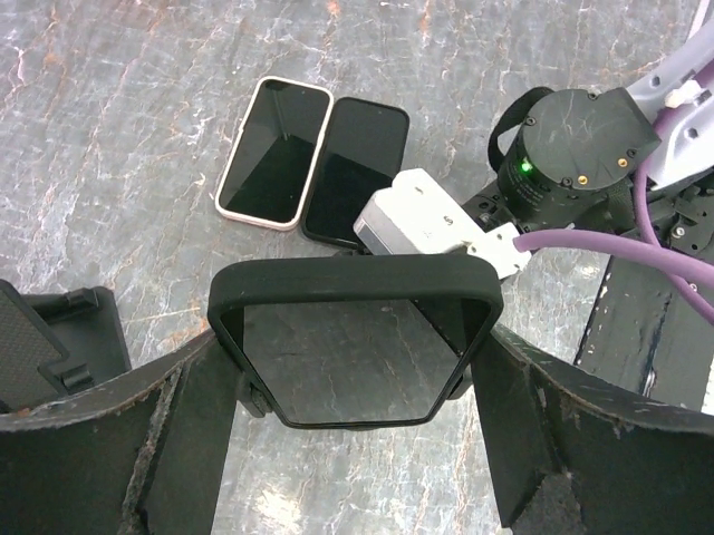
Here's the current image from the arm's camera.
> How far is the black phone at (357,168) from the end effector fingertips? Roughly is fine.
278 mm away.
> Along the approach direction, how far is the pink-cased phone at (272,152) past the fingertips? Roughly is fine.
258 mm forward.
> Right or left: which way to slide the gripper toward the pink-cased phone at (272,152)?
Going by the photo, left.
